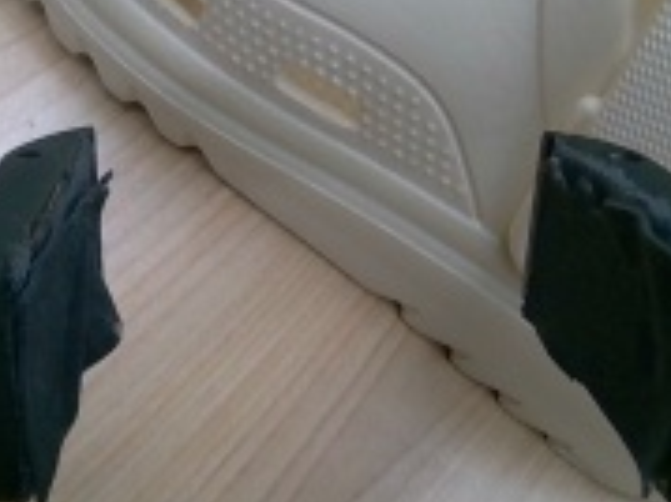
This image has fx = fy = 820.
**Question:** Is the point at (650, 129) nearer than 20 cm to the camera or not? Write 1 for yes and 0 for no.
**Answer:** 1

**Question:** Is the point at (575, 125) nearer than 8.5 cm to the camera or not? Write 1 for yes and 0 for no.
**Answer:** 0

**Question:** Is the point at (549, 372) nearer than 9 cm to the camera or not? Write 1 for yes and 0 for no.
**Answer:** 0

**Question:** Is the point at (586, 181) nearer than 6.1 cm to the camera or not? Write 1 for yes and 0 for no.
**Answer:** 0

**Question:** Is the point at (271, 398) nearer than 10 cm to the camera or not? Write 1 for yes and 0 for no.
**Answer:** 0

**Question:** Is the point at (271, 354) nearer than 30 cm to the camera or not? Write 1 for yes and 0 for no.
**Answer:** 1

